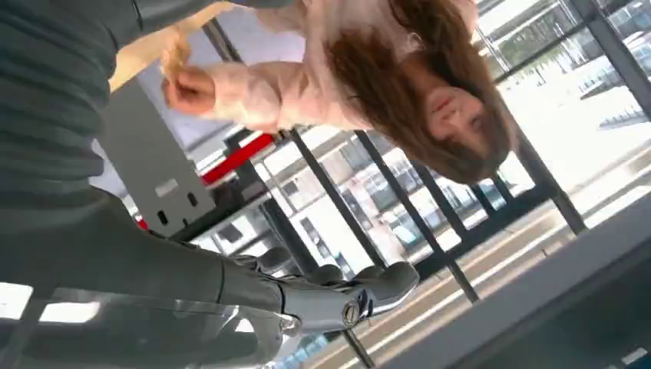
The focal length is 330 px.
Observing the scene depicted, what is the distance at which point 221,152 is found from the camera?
3506 millimetres

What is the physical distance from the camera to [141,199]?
3.285ft

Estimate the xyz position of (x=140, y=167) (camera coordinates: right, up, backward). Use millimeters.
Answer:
(-573, 59, -1017)

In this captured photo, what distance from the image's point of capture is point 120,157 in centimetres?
101.6

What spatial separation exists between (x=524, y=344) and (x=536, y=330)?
149mm

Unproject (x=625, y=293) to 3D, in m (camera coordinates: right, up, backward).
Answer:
(2.358, -0.837, -2.594)

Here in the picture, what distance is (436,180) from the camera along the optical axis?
11.166ft

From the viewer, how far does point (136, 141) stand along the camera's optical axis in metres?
1.030

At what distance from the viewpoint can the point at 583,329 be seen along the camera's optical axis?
2622mm

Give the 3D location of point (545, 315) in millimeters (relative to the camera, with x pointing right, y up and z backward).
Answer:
(1787, -1048, -2680)

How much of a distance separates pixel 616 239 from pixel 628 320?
64.2 centimetres

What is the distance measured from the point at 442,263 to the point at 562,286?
0.990 meters

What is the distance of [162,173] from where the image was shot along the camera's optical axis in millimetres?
1018

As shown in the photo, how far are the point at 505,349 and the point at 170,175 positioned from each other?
2862 mm

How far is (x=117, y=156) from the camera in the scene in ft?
3.335

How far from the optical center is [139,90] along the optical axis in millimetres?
1068
